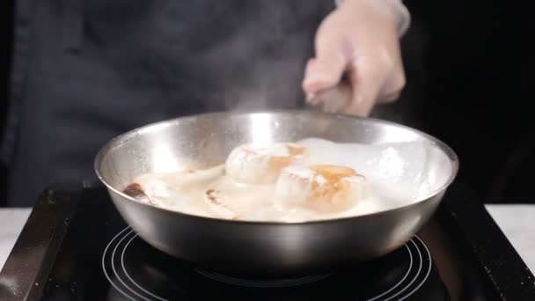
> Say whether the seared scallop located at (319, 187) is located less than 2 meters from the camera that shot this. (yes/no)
Yes
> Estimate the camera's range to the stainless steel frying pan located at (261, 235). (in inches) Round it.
23 inches
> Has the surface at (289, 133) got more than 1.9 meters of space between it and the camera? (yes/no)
No
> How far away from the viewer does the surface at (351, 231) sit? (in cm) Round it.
60 centimeters
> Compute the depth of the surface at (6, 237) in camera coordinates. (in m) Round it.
0.78 meters
